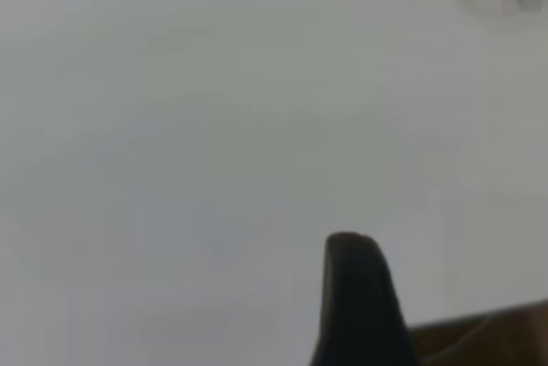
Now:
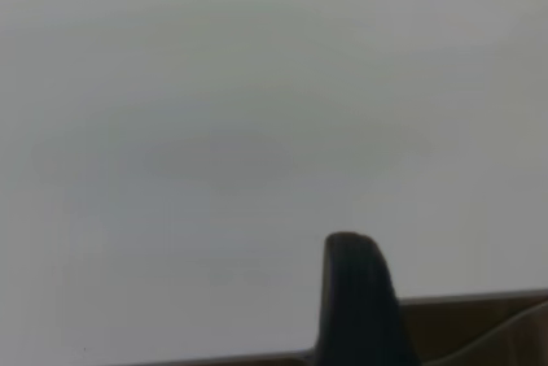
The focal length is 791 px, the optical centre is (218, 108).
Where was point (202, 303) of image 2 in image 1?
[211, 357]
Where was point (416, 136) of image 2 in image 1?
[385, 181]
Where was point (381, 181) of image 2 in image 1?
[358, 225]
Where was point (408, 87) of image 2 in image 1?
[373, 135]
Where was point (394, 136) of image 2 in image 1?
[365, 183]
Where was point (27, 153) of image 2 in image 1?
[36, 237]
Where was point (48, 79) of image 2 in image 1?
[46, 165]
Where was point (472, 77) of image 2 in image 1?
[428, 120]
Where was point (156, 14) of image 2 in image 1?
[138, 92]
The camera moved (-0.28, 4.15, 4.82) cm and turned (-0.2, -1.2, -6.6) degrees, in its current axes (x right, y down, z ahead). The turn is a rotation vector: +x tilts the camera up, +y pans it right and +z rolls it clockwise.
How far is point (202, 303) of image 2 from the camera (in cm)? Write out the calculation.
In image 1: (211, 357)
Lens distortion: small
With the camera's turn undone = (211, 357) rotated by (0.2, 1.2, 6.6) degrees = (199, 352)
Shift in y = 352 - 303 = 49 px
Pixels from centre = 352 - 108 = 244 px
Depth = (focal length · move down - pixels from centre · move ahead) / shift = (791 · 4.15 - 244 · 4.82) / 49 = (3282.65 - 1176.08) / 49 = 2106.57 / 49 = 43.0 cm
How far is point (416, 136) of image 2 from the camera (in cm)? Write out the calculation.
In image 1: (385, 181)
Lens distortion: small
With the camera's turn undone = (385, 181) rotated by (0.2, 1.2, 6.6) degrees = (393, 198)
Shift in y = 198 - 136 = 62 px
Pixels from centre = 198 - 108 = 90 px
Depth = (focal length · move down - pixels from centre · move ahead) / shift = (791 · 4.15 - 90 · 4.82) / 62 = (3282.65 - 433.8) / 62 = 2848.85 / 62 = 45.9 cm
